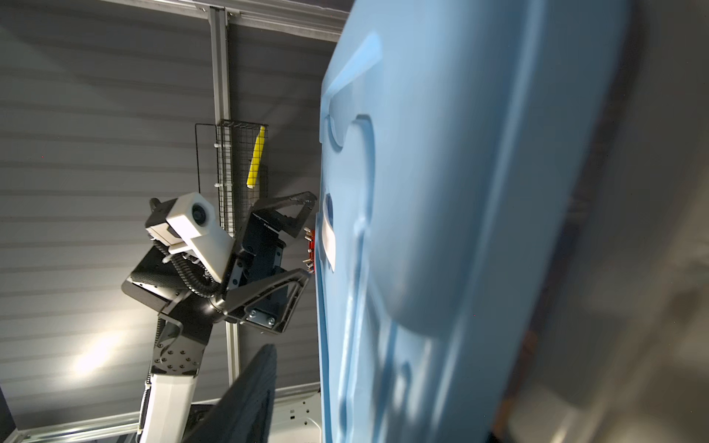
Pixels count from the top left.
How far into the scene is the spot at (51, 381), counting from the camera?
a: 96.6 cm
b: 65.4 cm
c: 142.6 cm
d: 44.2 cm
b
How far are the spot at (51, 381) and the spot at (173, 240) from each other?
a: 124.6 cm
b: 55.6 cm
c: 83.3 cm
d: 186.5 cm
c
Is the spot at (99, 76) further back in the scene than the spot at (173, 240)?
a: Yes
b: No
a
